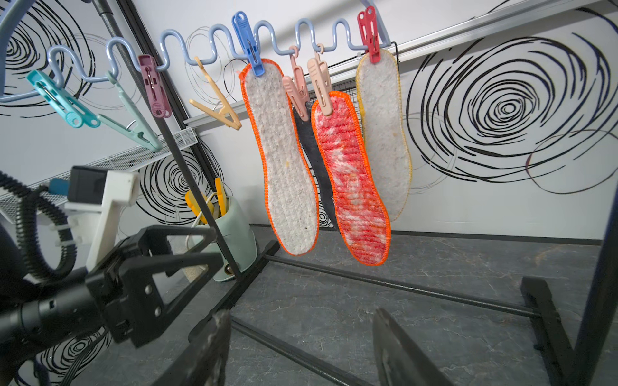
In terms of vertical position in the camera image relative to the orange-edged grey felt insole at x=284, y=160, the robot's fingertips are further down.
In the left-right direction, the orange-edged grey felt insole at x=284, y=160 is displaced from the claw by 2.6 centimeters to the left.
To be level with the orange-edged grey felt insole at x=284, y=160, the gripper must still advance 20.2 centimeters.
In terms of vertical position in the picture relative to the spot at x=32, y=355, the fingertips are further up.
